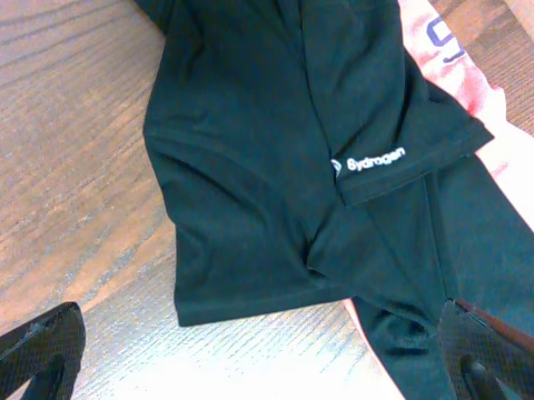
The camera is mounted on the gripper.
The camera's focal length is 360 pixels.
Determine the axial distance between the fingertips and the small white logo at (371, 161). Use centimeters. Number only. 21.7
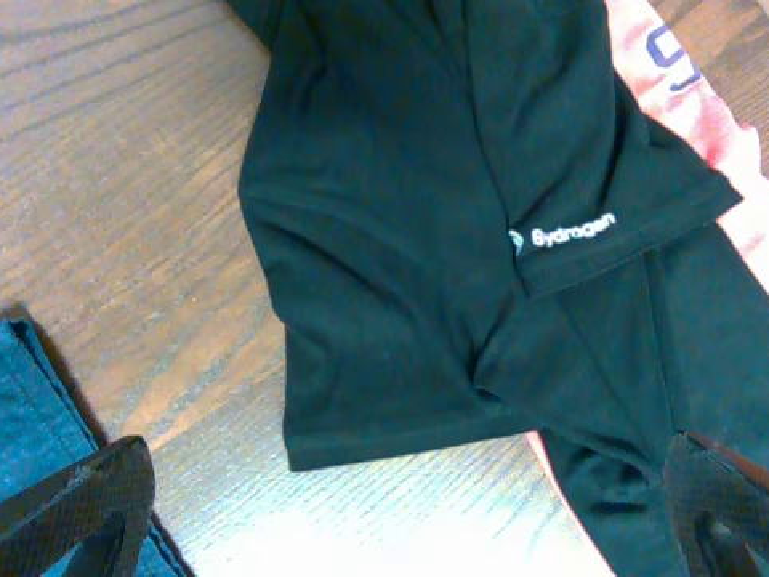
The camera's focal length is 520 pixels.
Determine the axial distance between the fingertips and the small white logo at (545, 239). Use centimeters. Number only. 21.5
